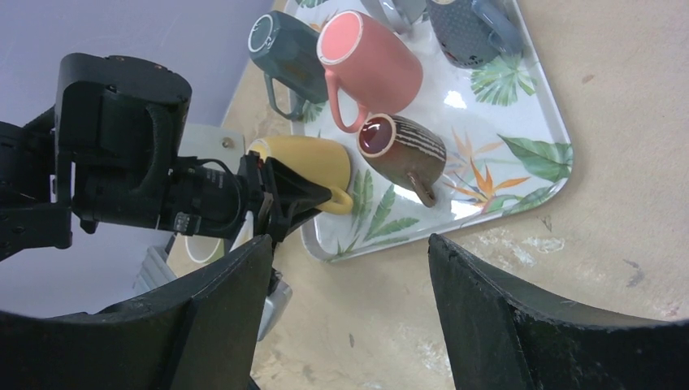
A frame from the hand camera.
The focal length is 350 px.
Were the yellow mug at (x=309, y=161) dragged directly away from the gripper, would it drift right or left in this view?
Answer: Left.
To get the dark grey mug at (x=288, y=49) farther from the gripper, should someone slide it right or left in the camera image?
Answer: Left.
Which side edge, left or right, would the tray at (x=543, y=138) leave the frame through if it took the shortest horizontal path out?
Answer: Right.
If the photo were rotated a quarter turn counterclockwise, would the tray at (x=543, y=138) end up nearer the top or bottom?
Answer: Top.
